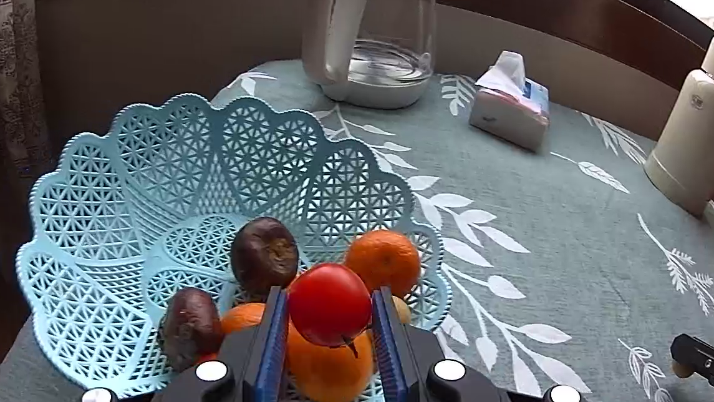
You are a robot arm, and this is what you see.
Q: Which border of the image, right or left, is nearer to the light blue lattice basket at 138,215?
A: left
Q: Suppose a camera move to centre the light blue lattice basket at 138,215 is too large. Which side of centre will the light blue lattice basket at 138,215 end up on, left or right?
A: right
